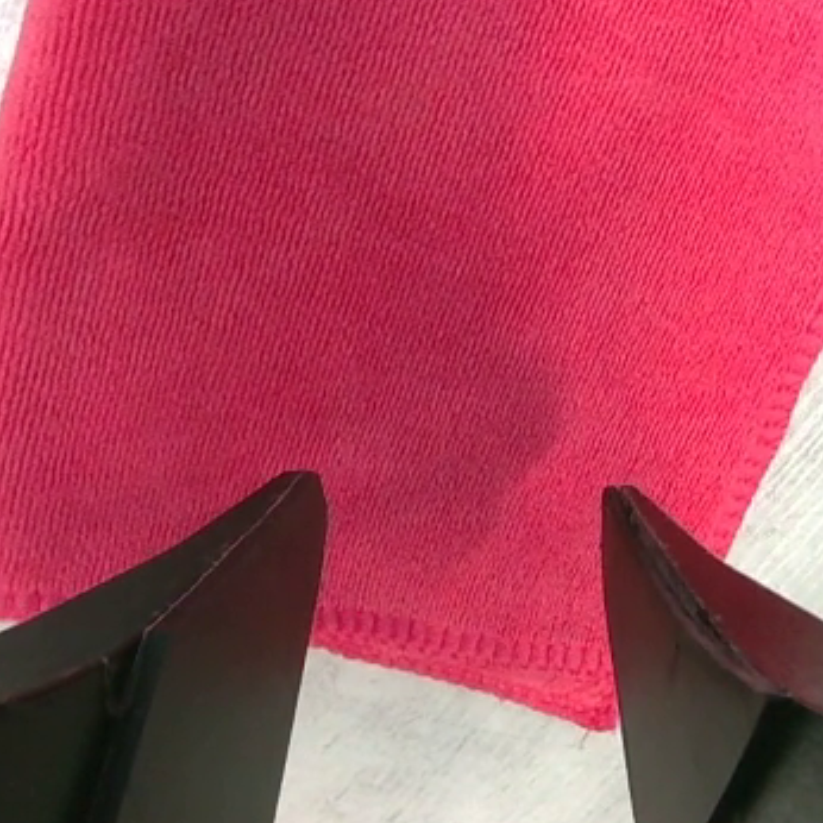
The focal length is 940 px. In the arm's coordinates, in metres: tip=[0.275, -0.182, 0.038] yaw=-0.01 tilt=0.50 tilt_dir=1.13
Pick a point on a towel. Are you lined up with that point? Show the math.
Towel: at (455, 162)
Where the gripper would land: (439, 447)
Offset right in the image ≈ 0.004 m
Offset up in the image ≈ 0.050 m
Image right, in the arm's axes = (cos(yaw), sin(yaw)) = (cos(-0.01), sin(-0.01)) = (1.000, -0.010)
Image up, in the arm's axes = (-sin(yaw), cos(yaw)) = (0.010, 1.000)
Move = offset right × image right + offset up × image up = 0.004 × (1.000, -0.010) + 0.050 × (0.010, 1.000) = (0.005, 0.050) m
New position = tip + move = (0.275, -0.182) + (0.005, 0.050) = (0.280, -0.132) m
Length of the move = √(0.005² + 0.050²) = 0.050 m
Lined up (within 0.02 m)? 0.050 ≥ 0.02, so no
